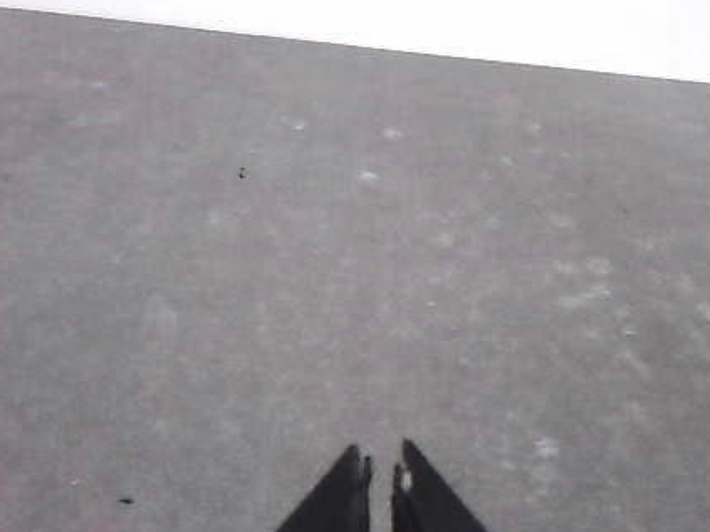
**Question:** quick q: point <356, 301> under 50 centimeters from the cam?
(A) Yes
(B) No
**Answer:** A

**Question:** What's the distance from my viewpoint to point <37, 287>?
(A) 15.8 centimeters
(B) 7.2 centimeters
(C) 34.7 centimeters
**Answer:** C

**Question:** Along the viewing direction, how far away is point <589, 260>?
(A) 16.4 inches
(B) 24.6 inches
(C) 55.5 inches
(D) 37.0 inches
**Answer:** A

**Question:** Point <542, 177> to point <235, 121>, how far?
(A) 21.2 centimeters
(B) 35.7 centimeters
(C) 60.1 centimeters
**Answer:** A

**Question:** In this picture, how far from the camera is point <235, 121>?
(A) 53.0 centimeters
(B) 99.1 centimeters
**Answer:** A

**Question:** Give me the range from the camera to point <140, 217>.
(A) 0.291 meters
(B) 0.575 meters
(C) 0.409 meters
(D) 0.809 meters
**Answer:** C

